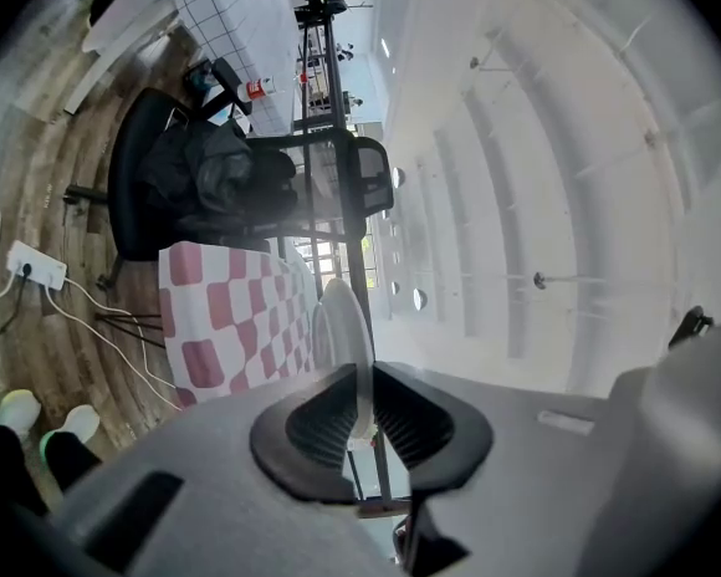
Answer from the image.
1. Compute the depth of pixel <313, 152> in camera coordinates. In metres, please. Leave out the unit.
0.666
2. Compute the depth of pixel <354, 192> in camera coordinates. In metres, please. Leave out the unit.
0.713
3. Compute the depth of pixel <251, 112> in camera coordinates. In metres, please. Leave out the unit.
0.459
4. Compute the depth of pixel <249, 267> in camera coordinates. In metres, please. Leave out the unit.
0.418
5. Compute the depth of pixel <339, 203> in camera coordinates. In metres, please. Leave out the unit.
0.733
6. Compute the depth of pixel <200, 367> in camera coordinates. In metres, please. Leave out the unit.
0.248
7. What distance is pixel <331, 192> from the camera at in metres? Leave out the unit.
0.714
